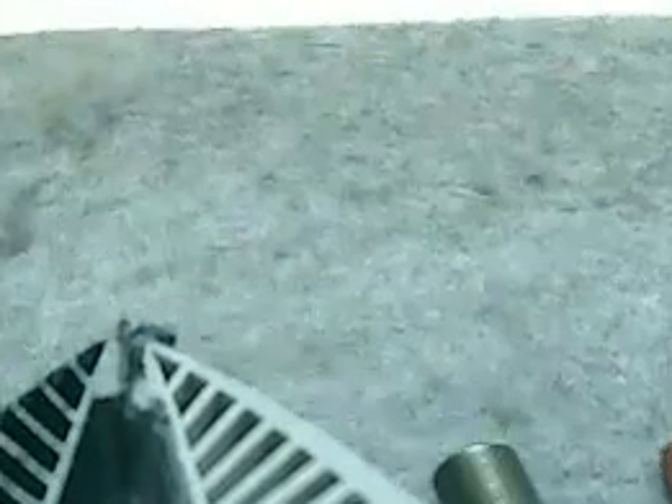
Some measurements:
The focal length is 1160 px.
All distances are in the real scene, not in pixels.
the spot at pixel x=554, y=327 to the spot at pixel x=19, y=266 straight line: 12.7 cm
sensor-to-spot at pixel x=516, y=142 distance: 30.9 cm
the spot at pixel x=19, y=266 depth from viewpoint: 28.0 cm
camera-to-spot at pixel x=330, y=291 distance: 27.4 cm
measured depth of the spot at pixel x=408, y=320: 26.9 cm
the spot at pixel x=462, y=135 z-depth: 31.1 cm
which nearer the spot at pixel x=554, y=327 vs the spot at pixel x=37, y=42: the spot at pixel x=554, y=327
spatial distance the spot at pixel x=408, y=320 to the spot at pixel x=516, y=142: 6.7 cm
